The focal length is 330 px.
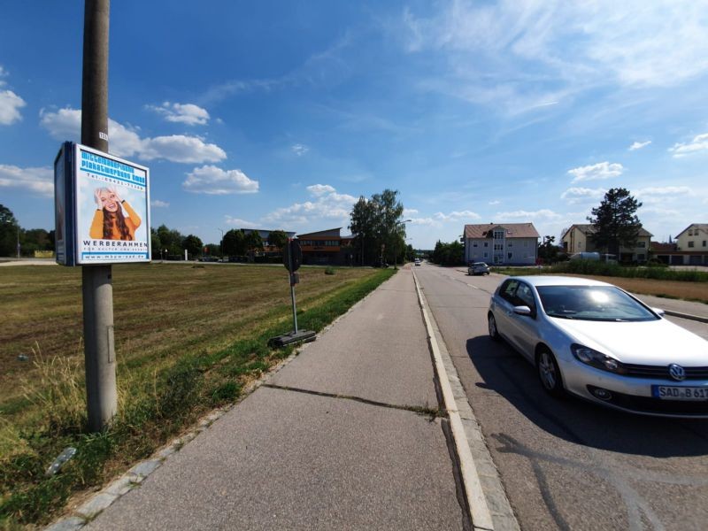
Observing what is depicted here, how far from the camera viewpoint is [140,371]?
5.70m

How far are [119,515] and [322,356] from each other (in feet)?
13.1

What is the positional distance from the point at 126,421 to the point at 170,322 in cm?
789

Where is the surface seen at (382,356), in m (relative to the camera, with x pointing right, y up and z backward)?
(0.54, -1.71, -6.20)

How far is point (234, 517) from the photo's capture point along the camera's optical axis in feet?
7.20

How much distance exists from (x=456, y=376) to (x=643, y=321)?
108 inches

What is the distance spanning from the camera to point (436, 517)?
7.40 feet

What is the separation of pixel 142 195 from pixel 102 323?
1.33m

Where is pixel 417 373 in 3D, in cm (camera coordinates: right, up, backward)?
(101, -174, -528)

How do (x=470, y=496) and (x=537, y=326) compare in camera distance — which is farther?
(x=537, y=326)

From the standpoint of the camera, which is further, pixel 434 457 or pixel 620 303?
pixel 620 303

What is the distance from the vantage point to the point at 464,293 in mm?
19047

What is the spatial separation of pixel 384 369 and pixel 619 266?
38.1m

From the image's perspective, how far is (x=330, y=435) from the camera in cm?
327

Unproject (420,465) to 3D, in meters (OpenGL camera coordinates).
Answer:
(0.57, -1.72, -2.83)

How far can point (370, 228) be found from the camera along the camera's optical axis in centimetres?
7169

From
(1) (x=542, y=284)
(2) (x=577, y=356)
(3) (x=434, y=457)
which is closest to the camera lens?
(3) (x=434, y=457)

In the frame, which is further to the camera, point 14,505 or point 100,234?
point 100,234

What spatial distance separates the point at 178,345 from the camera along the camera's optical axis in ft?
24.6

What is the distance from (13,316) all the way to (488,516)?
50.2ft

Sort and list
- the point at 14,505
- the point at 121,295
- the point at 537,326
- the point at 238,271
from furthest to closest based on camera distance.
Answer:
1. the point at 238,271
2. the point at 121,295
3. the point at 537,326
4. the point at 14,505

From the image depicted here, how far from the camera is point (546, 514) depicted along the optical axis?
2367mm

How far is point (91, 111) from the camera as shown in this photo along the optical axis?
3008 mm
